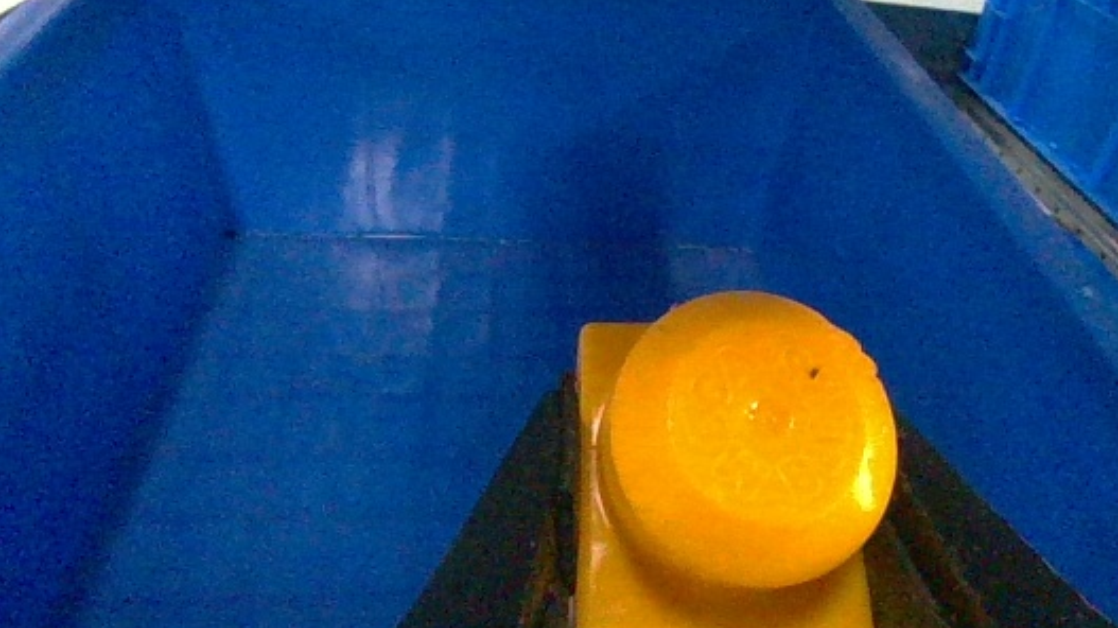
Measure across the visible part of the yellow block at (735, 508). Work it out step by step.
Actual size ≈ 2.6 cm
Opposite edges: (578, 508), (885, 508)
Size in pixels = 885 - 578 = 307 px
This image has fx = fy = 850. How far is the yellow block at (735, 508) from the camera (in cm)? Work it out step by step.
Depth = focal length × actual size / size in pixels = 850 × 2.6 / 307 = 7.2 cm
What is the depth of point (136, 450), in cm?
35.7
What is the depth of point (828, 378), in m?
0.07
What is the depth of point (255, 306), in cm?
43.8
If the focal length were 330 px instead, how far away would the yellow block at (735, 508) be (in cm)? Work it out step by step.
Depth = focal length × actual size / size in pixels = 330 × 2.6 / 307 = 2.8 cm
